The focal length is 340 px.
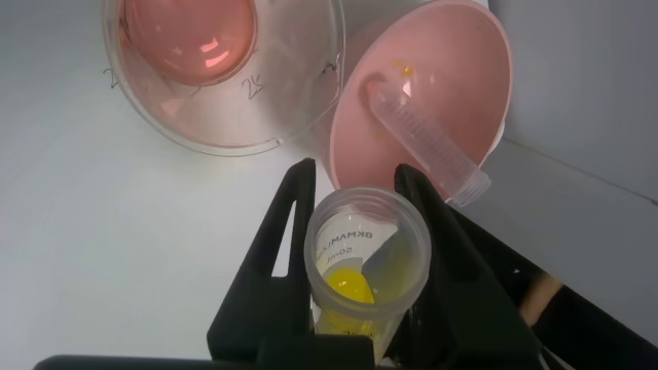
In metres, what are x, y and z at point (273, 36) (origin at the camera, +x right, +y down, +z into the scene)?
(-0.034, -0.099, 0.215)

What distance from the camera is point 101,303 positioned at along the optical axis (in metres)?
0.25

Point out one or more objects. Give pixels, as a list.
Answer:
- beaker (222, 73)
- empty clear tube (428, 144)

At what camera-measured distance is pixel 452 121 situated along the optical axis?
0.895 ft

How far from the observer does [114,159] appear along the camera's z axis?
0.21 meters

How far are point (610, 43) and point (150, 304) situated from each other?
1.301ft

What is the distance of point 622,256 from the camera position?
0.39 m

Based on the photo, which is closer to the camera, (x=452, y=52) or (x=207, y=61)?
(x=207, y=61)

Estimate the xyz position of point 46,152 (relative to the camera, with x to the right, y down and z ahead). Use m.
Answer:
(-0.159, -0.021, 0.188)

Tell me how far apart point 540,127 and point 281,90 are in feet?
0.91

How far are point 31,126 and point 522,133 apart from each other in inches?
16.90

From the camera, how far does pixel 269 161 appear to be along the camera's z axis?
0.26 m

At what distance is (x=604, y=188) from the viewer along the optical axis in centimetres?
33.1

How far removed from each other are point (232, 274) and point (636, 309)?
52.5cm

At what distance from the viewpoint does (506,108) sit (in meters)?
0.25

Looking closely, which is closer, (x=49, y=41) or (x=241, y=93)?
(x=49, y=41)

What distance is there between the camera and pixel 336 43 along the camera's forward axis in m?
0.24

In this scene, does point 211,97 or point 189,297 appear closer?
point 211,97
